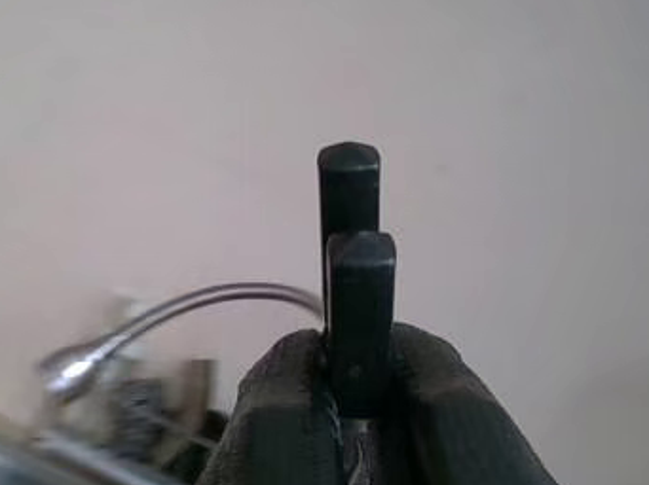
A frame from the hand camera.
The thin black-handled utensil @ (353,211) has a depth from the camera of 9.6 centimeters.
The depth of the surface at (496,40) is 86.8 centimeters.
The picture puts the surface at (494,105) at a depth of 85.0 centimeters.
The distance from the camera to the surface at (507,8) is 87.6 centimeters.
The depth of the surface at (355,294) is 8.2 centimeters.
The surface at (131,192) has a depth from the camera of 83.9 centimeters.
